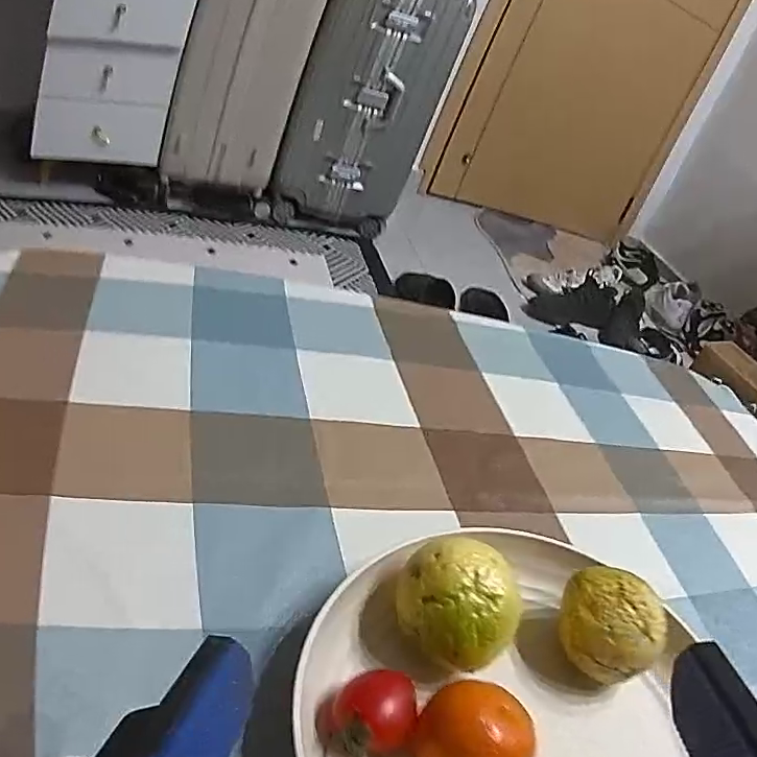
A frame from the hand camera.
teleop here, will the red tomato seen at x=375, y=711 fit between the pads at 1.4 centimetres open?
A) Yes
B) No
B
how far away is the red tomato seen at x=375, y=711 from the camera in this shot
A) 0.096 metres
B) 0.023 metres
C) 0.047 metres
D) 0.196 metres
D
